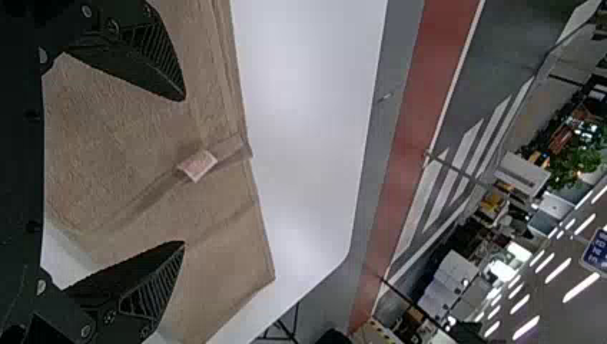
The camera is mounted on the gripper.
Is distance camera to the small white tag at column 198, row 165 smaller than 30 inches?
yep
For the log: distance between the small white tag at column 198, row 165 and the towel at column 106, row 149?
3.0 inches or so.
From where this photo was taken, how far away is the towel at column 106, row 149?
Approximately 9.4 inches.
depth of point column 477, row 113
Approximately 161.3 inches.
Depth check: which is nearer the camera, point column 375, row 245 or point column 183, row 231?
Point column 183, row 231 is in front.
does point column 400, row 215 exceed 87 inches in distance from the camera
yep
